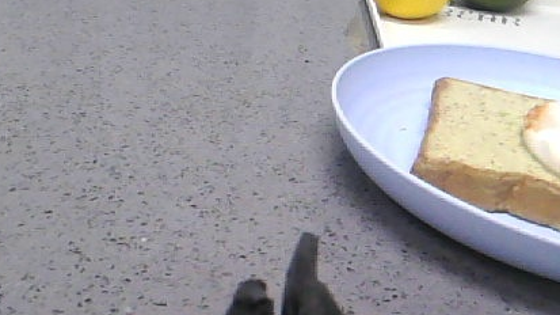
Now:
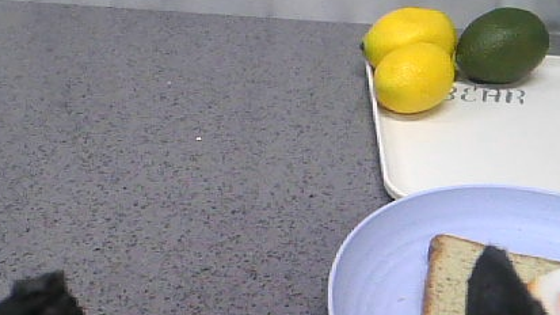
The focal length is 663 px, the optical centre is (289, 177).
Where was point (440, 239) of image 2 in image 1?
[444, 80]
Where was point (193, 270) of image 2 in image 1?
[182, 95]
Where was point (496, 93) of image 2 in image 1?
[492, 17]
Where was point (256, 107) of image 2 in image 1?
[250, 2]
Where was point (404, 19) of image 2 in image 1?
out of view
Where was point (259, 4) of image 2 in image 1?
out of view
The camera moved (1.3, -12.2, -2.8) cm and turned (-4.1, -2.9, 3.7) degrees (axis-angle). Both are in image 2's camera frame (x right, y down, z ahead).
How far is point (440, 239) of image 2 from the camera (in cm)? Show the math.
Same point in image 1: (444, 80)
Lens distortion: small
Corrected for the turn = (444, 80) rotated by (4.1, 2.9, -3.7) degrees = (474, 18)
Parallax in y = 18 - 239 = -221 px
Pixels from centre = 18 - 177 = -159 px
Depth = (focal length * move down - pixels from centre * move ahead) / parallax = (663 * (-12.2) - (-159) * (-2.8)) / (-221) = (-8088.6 - 445.2) / (-221) = -8533.8 / (-221) = 38.6 cm
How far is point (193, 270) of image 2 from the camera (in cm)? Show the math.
Same point in image 1: (182, 95)
Lens distortion: small
Corrected for the turn = (182, 95) rotated by (4.1, 2.9, -3.7) degrees = (209, 53)
Parallax in y = 53 - 270 = -217 px
Pixels from centre = 53 - 177 = -124 px
Depth = (focal length * move down - pixels from centre * move ahead) / parallax = (663 * (-12.2) - (-124) * (-2.8)) / (-217) = (-8088.6 - 347.2) / (-217) = -8435.8 / (-217) = 38.9 cm
